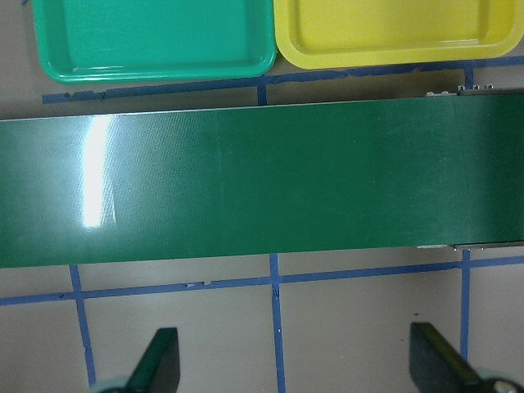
Prompt: what depth is the green tray at (93, 40) at
[centimetres] Number only.
Response: 41.7

Prompt: In the wrist cam, what up/down offset separates the end effector's pointing axis from the green tray at (93, 40)? [centimetres]
Response: up by 20.6

Prompt: is the gripper right of the green tray at (93, 40)
Response: Yes

